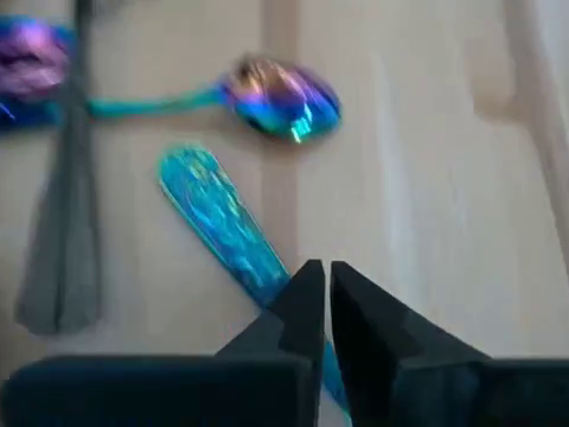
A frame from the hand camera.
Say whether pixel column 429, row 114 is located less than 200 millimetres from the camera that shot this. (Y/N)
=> Y.
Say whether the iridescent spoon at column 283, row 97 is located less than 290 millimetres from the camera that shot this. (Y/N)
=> Y.
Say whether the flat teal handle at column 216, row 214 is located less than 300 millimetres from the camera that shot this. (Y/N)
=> Y.
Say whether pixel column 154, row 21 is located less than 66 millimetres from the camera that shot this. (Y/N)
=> N.
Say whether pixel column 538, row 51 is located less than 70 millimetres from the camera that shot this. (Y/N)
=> N.
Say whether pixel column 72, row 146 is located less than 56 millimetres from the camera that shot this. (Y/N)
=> N.
